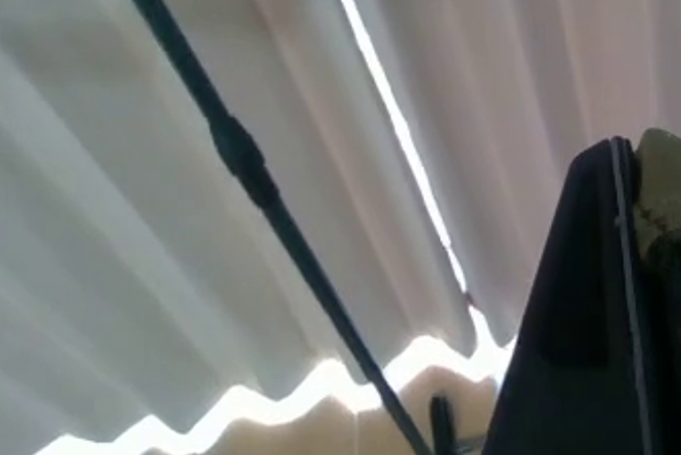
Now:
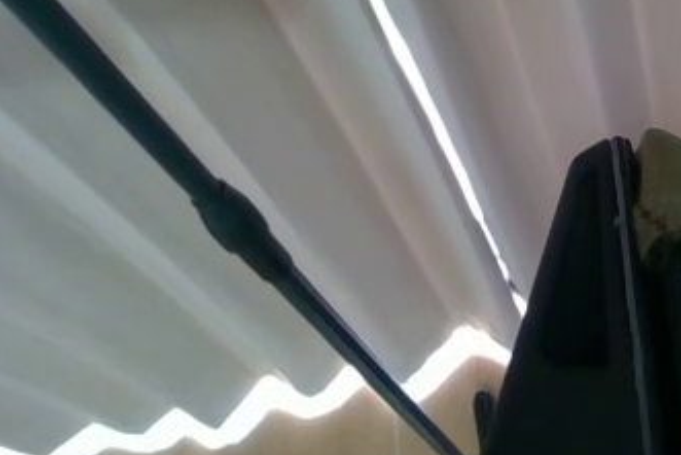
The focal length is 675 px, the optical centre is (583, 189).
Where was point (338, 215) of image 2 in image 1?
[314, 215]
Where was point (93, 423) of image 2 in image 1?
[65, 433]
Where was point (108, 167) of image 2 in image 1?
[119, 160]
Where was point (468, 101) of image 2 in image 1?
[429, 112]
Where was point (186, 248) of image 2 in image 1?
[176, 243]
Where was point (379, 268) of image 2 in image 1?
[347, 272]
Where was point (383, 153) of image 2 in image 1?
[356, 158]
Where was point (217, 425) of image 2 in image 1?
[185, 431]
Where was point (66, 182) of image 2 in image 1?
[81, 173]
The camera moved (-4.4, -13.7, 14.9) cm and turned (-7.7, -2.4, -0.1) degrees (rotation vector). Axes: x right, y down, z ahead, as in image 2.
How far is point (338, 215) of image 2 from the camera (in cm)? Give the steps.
In image 1: (314, 215)
Lens distortion: small
Without the rotation = (314, 215) rotated by (7.7, 2.4, 0.1) degrees = (345, 124)
Shift in y = 124 − 215 = -91 px
Pixels from centre = 124 − 189 = -65 px
Depth = (focal length × move down − pixels from centre × move ahead) ÷ shift = (675 × (-13.7) − (-65) × 14.9) ÷ (-91) = (-9247.5 − (-968.5)) ÷ (-91) = -8279 ÷ (-91) = 91.0 cm
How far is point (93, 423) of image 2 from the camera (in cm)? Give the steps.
In image 1: (65, 433)
Lens distortion: too large to triangulate
Depth ≈ 119.4 cm
